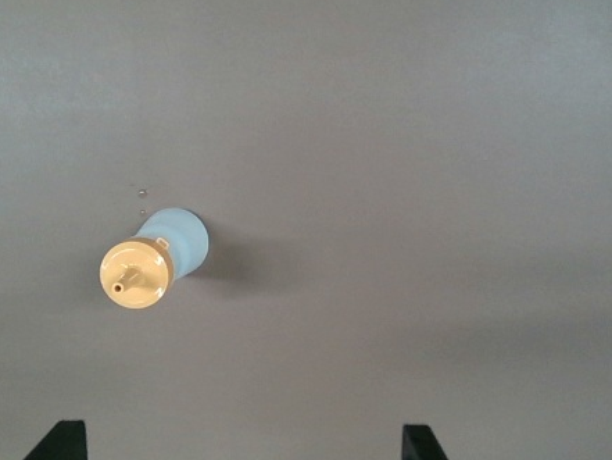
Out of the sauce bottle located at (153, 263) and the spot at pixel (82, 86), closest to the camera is the sauce bottle located at (153, 263).
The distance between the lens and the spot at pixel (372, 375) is 22.8 in.
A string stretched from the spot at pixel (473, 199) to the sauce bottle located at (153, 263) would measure 12.9 in.
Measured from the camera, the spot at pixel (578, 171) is 21.6 in away.
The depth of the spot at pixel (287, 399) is 23.0 in.
